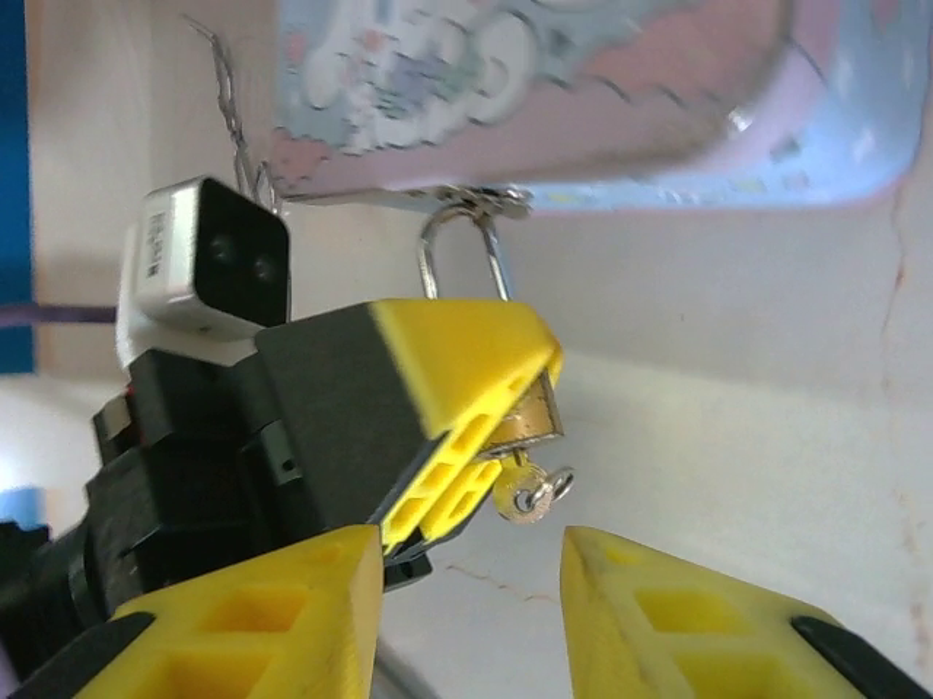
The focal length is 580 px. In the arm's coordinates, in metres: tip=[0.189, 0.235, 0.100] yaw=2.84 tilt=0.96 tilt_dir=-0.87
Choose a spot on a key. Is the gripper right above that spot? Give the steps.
Key: at (531, 492)
Spot straight below the gripper: (736, 473)
Error right in the image ~ -0.023 m
Error up in the image ~ -0.001 m
Image right, in the arm's axes = (cos(yaw), sin(yaw)) = (cos(2.84), sin(2.84)) = (-0.955, 0.297)
Image up, in the arm's axes = (-sin(yaw), cos(yaw)) = (-0.297, -0.955)
Move = error right * image right + error up * image up = -0.023 * (-0.955, 0.297) + (-0.001) * (-0.297, -0.955) = (0.022, -0.006) m
Goal = tip + move = (0.189, 0.235) + (0.022, -0.006) = (0.211, 0.229) m
Distance to move = sqrt(0.022**2 + (-0.006)**2) = 0.023 m
Lined up (within 0.02 m)? 0.023 >= 0.02, so no
